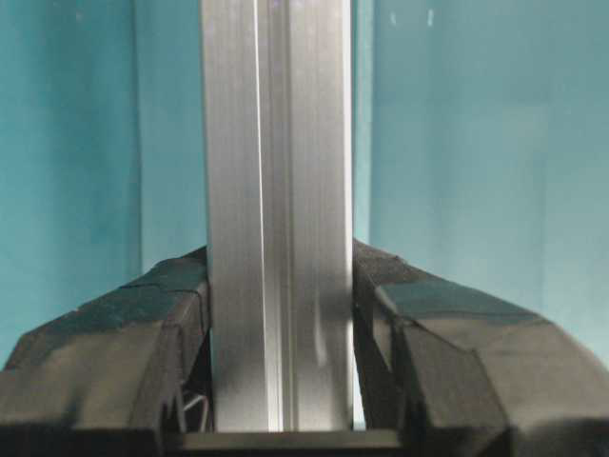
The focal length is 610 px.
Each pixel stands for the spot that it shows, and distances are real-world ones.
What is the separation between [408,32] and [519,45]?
0.295 ft

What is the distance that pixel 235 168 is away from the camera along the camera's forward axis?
0.394 ft

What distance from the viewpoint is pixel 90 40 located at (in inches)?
19.56

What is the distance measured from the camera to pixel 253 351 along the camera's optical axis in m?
0.124

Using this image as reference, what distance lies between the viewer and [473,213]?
508 millimetres

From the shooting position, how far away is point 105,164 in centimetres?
51.2

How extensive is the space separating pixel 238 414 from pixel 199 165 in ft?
1.313

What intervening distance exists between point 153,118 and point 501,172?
0.966 feet

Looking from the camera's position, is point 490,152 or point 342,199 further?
point 490,152

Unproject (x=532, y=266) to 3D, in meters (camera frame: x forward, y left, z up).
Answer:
(0.511, -0.202, -0.035)

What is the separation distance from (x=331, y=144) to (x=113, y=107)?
1.400ft

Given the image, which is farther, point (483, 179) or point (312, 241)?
point (483, 179)

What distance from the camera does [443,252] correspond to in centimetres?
51.3

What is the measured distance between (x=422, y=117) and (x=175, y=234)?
230 millimetres

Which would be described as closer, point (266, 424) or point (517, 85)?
point (266, 424)

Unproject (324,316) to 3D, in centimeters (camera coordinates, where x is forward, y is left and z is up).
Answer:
(12.5, -0.6, -1.9)

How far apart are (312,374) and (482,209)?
413mm

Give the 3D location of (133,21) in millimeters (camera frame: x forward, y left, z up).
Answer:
(500, 132, 168)

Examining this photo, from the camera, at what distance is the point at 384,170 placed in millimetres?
506

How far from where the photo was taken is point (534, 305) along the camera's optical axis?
1.689 ft

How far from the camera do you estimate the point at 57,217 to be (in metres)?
0.515
